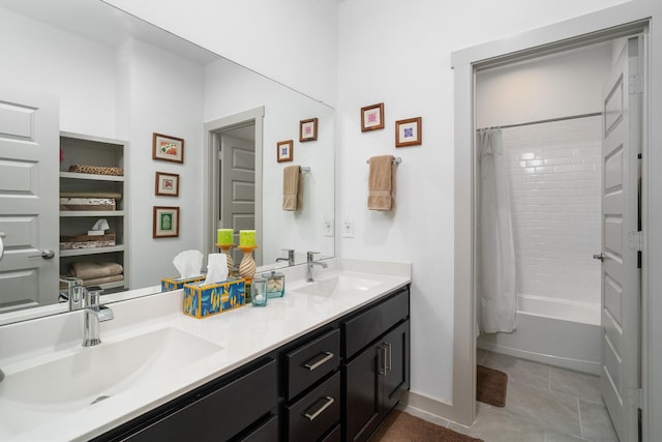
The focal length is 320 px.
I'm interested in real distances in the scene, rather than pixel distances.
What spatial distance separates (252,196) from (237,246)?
1.01ft

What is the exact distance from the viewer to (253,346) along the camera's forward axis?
37.8 inches

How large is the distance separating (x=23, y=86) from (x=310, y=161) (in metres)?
1.39

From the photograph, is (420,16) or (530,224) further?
(530,224)

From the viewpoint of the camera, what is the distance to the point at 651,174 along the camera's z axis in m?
1.34

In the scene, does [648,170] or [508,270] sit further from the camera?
[508,270]

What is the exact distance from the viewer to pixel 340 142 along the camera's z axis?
225 cm

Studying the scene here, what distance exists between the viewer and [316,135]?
212cm

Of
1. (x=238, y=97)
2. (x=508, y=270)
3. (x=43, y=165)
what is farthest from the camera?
(x=508, y=270)

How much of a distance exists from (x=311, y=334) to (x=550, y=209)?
2.90 m

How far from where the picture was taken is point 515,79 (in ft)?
9.57

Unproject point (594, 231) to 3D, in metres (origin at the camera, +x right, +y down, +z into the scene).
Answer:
(2.38, 0.09, 2.88)

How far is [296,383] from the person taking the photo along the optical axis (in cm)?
107

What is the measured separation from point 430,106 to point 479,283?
5.52ft

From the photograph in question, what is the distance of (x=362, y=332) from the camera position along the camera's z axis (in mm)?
1453

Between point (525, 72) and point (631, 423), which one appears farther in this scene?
point (525, 72)

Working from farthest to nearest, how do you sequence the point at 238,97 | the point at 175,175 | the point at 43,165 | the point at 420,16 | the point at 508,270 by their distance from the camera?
1. the point at 508,270
2. the point at 420,16
3. the point at 238,97
4. the point at 175,175
5. the point at 43,165

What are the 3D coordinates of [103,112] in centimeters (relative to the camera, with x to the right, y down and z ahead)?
(-79, -38, 111)

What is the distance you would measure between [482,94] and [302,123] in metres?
2.00

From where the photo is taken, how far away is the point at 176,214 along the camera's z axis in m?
1.35

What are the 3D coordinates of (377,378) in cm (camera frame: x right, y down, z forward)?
(23, 78, 157)

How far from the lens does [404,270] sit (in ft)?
6.42

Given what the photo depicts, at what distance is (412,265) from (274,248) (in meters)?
0.84
